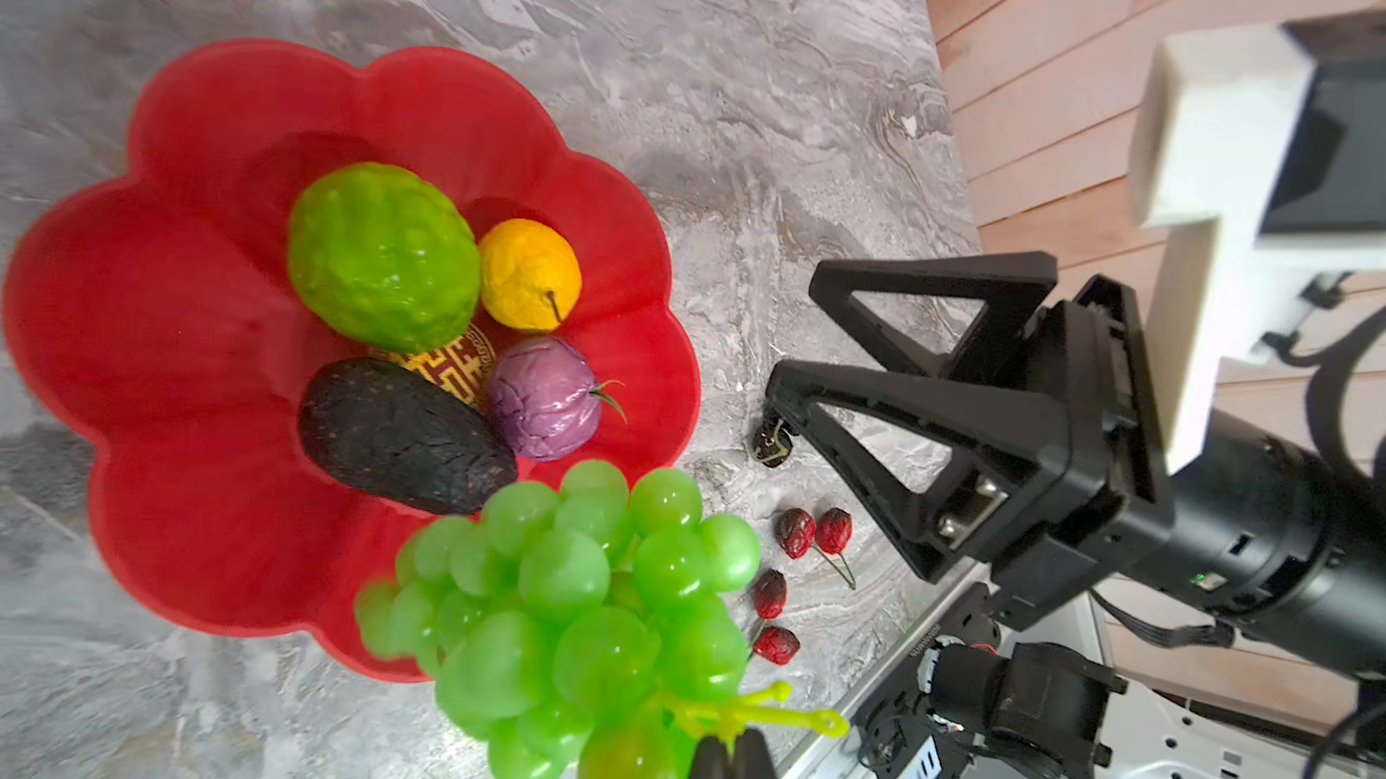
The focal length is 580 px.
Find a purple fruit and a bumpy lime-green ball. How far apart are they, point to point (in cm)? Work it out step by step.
Purple fruit: at (547, 395), depth: about 27.3 cm
Bumpy lime-green ball: at (380, 244), depth: about 22.1 cm
Offset across the image: about 6.9 cm
Depth offset = 27.3 - 22.1 = 5.2 cm
Distance = sqrt(offset across the image^2 + depth offset^2) = sqrt(6.9^2 + 5.2^2) = 8.6 cm
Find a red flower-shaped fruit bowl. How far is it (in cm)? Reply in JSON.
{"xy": [168, 345], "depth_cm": 22.6}
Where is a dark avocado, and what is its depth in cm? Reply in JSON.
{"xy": [386, 431], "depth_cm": 23.4}
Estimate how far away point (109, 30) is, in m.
0.230
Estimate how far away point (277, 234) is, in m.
0.246
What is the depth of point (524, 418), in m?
0.272
